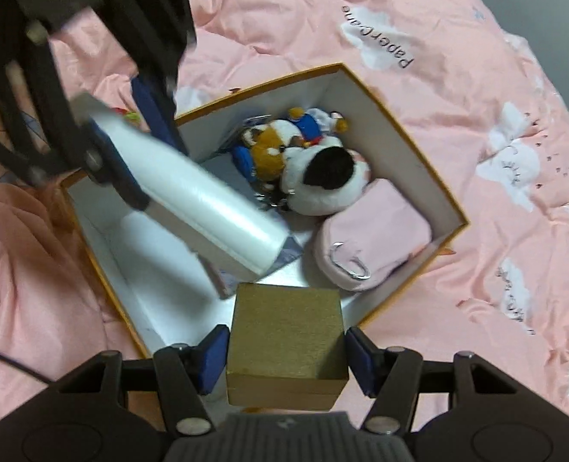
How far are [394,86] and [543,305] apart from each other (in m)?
0.531

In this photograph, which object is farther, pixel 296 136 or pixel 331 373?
pixel 296 136

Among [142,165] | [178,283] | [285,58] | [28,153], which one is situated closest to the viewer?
[28,153]

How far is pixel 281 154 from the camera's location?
0.310 meters

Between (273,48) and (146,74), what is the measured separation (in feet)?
1.274

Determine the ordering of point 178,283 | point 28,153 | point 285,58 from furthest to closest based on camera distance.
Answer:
point 285,58 → point 178,283 → point 28,153

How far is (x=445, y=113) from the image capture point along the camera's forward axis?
47.7 centimetres

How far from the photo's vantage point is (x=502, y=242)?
0.497m

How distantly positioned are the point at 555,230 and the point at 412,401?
3.014 feet

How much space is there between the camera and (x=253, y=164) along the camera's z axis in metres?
0.319

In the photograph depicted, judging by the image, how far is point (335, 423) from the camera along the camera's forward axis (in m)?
0.052

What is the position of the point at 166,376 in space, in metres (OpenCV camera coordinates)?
(-0.031, 0.037, 0.073)

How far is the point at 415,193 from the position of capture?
33.0 centimetres

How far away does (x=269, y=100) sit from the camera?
0.303m

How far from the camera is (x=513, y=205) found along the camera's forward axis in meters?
0.553

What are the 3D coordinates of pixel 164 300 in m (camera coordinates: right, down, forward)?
(-0.116, 0.066, 0.289)

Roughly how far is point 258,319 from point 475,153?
1.915 feet

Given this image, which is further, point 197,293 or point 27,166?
point 197,293

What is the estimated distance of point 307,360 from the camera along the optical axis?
11.7 cm

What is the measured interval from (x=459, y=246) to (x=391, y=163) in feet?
0.668

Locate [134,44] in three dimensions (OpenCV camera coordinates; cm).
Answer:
(-5.6, -7.2, 9.6)
